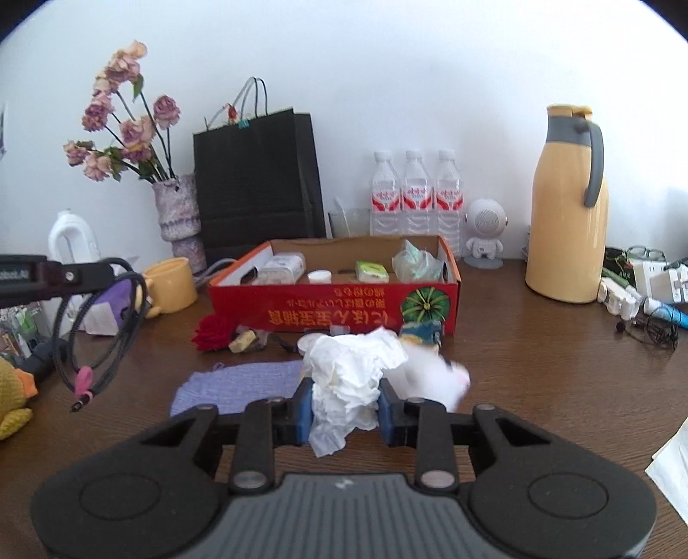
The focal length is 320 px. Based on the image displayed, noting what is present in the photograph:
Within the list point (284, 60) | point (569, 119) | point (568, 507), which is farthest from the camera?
point (284, 60)

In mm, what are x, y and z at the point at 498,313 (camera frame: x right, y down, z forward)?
(217, 5, 421)

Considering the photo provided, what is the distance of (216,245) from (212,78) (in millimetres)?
436

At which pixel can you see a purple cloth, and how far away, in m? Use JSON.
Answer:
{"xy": [241, 385], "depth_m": 0.315}

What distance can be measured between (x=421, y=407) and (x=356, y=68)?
2.258 feet

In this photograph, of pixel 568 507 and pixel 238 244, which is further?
pixel 238 244

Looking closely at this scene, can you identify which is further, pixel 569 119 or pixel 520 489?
pixel 569 119

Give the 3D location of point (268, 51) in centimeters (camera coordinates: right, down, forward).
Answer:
(-17.5, -58.9, 53.5)

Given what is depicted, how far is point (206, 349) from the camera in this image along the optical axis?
0.39 metres

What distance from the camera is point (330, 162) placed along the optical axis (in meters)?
0.64

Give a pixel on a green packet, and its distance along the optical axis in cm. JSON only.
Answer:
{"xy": [372, 272], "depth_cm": 52.4}

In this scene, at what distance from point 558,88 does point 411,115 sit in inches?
13.60

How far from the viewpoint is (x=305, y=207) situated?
57.8 centimetres

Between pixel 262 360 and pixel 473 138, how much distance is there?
22.49 inches

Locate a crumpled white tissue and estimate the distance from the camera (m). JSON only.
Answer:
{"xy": [348, 366], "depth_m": 0.134}

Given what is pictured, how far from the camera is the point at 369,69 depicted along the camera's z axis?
1.719 ft

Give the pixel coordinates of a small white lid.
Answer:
(311, 342)

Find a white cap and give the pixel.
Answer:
(319, 276)

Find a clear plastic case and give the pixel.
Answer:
(281, 268)

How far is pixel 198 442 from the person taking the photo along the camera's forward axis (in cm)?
6.8

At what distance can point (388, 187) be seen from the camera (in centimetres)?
59.1

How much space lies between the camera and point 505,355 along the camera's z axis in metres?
0.33

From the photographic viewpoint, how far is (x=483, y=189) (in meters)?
0.59
